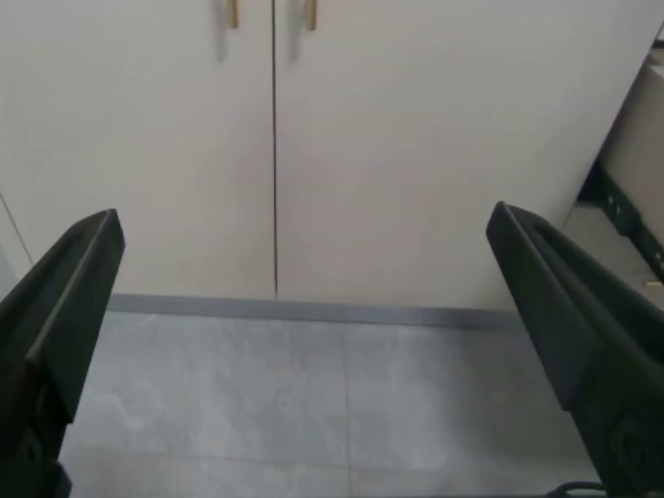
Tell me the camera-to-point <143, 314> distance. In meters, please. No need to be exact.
about 0.97 m

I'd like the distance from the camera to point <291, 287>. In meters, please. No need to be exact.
about 0.85 m

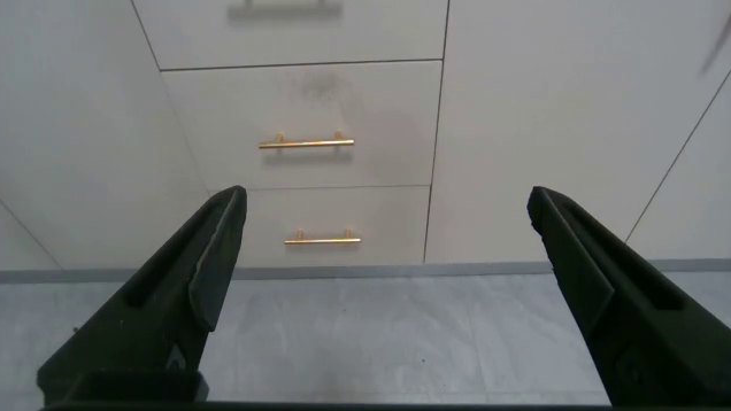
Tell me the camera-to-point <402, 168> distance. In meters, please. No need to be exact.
about 0.66 m

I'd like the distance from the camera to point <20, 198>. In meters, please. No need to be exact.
about 0.73 m

